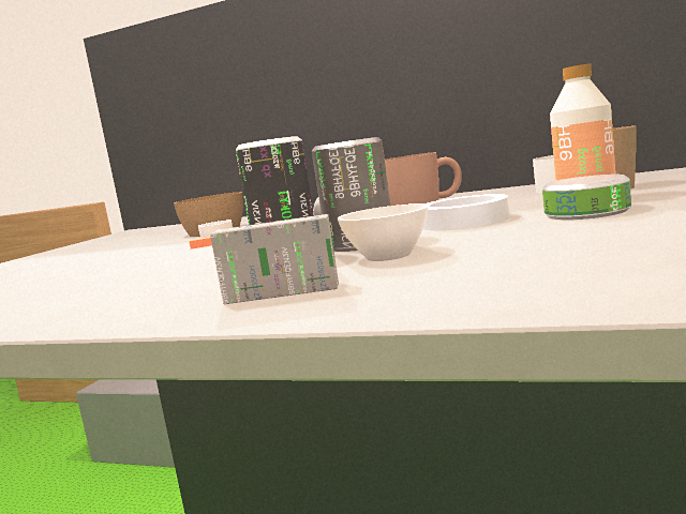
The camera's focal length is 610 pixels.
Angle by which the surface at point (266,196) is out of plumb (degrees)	0°
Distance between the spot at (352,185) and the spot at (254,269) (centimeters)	18.0 cm
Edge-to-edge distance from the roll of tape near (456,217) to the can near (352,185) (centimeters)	4.7 cm
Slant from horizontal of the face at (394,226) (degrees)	70°
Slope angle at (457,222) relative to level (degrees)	90°
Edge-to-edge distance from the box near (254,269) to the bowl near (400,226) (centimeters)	5.4 cm
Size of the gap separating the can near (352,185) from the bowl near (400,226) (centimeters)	1.2 cm
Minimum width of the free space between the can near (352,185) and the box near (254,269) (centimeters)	13.6 cm
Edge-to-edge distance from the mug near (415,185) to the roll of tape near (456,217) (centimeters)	6.9 cm
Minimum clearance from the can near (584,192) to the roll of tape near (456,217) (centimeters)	4.0 cm
